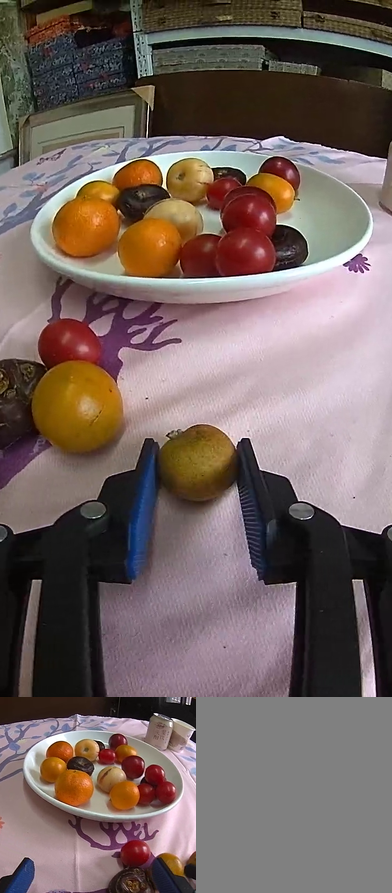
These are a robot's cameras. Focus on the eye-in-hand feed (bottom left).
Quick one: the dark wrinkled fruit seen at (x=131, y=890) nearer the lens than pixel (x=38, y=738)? Yes
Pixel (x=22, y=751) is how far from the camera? Around 31.4cm
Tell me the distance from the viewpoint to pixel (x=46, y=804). Around 20.6cm
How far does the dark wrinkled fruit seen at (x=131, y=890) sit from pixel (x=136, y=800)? Around 10.6cm
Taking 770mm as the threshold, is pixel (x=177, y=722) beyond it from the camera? No
